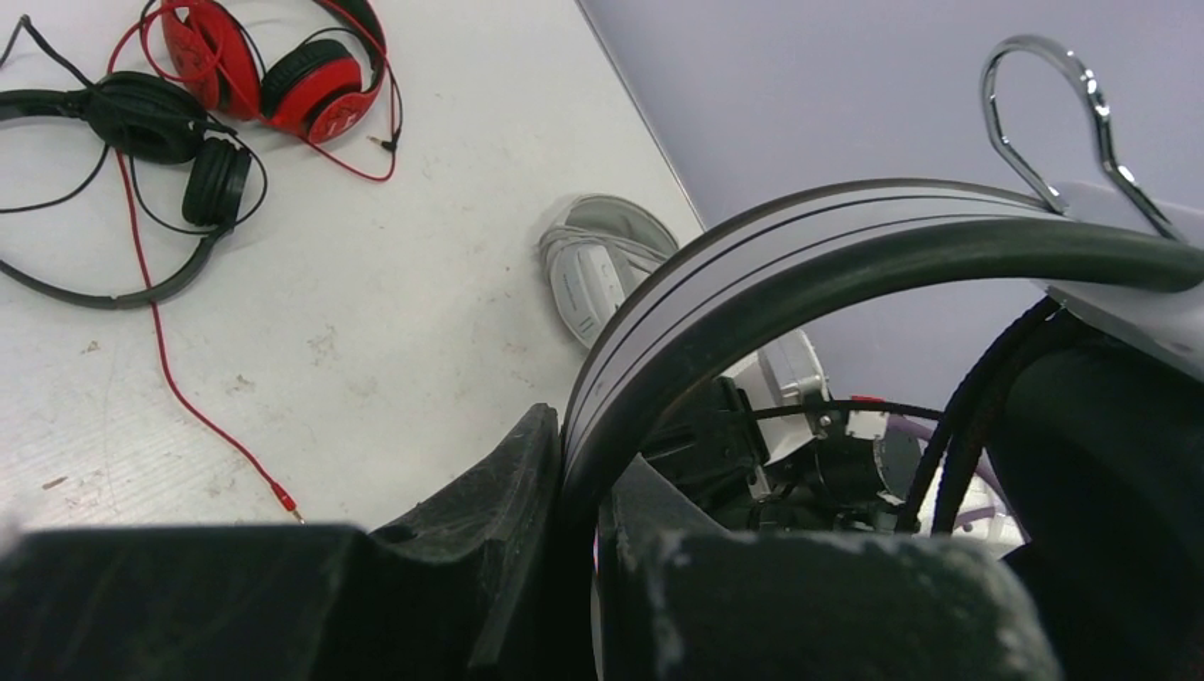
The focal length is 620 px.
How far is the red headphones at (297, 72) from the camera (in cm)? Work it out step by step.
True size ≈ 16.6 cm
Edge pixels: (178, 72), (384, 72)
Apparent size = 384 − 178 = 206 px
Depth = focal length × true size ÷ apparent size = 620 × 16.6 ÷ 206 = 50.0 cm
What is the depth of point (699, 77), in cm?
81.1
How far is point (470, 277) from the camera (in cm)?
61.4
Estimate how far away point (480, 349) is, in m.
0.602
